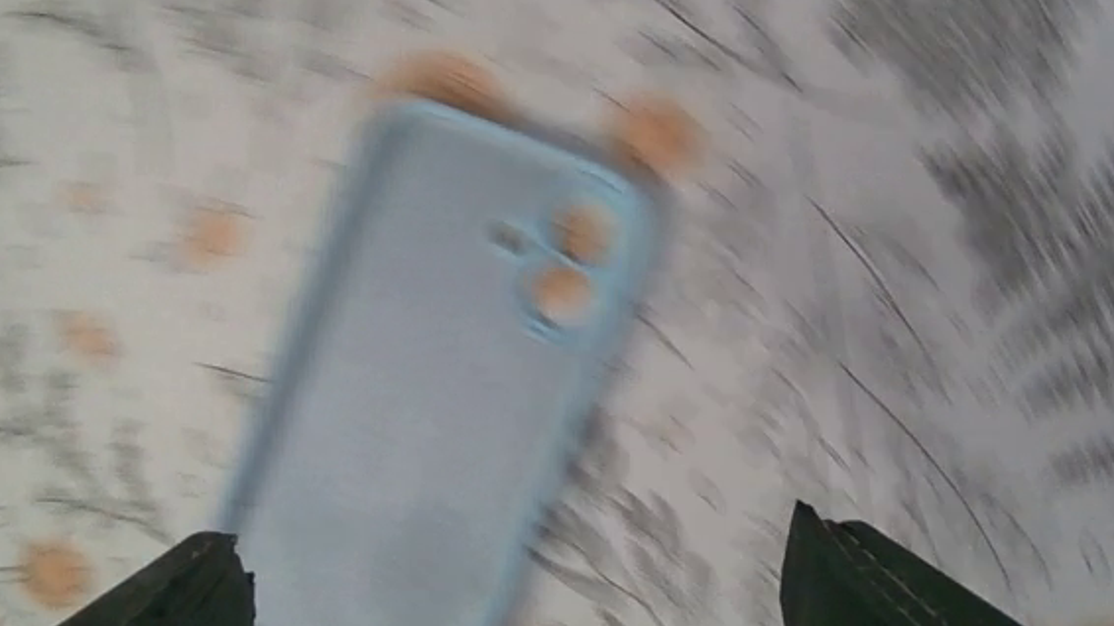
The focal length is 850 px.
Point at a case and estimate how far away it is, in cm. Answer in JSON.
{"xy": [435, 396], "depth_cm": 21.8}
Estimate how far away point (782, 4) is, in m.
0.207
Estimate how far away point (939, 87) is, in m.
0.202
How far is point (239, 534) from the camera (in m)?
0.227
